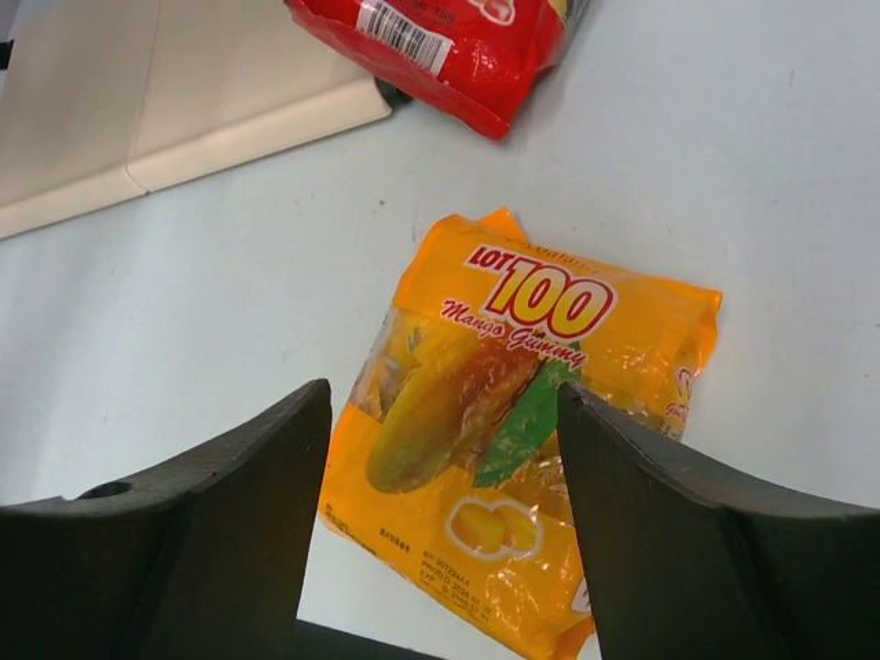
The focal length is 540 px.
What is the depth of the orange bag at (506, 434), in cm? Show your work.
True span ≈ 14.7 cm
Edge pixels: (435, 596), (584, 258)
Span in pixels = √((584 - 435)² + (596 - 258)²) = 369 px
Distance from the camera = focal length · true span / span in pixels = 540 · 14.7 / 369 = 21.5 cm
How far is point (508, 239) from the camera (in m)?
0.239
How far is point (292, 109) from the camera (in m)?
0.362
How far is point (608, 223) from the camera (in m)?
0.279
